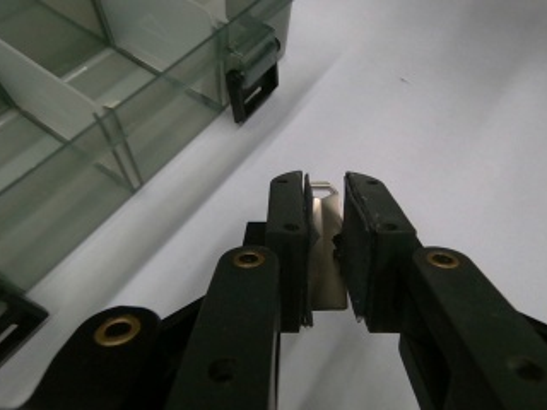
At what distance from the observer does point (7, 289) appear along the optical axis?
0.10m

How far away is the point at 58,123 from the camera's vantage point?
5.26 inches

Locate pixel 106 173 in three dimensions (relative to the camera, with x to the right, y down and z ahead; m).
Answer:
(-0.051, -0.010, 0.117)

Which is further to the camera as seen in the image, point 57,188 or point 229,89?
point 229,89

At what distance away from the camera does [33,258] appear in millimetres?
110

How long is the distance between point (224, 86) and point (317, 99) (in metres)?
0.04

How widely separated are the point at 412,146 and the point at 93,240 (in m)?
0.13

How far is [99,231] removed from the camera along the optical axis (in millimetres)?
131

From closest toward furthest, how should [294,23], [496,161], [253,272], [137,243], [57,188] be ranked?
[253,272], [57,188], [137,243], [496,161], [294,23]

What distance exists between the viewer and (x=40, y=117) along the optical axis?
144 millimetres

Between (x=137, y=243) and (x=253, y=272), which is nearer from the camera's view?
(x=253, y=272)

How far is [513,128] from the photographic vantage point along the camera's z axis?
168 millimetres

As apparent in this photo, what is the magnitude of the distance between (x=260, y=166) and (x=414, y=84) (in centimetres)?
9.1

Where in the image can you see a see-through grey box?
[65, 128]

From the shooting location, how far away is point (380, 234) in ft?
0.23

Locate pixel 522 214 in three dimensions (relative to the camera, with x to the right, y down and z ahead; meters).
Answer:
(0.102, 0.004, 0.145)

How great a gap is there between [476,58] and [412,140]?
0.08 m

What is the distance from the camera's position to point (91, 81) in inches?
6.41
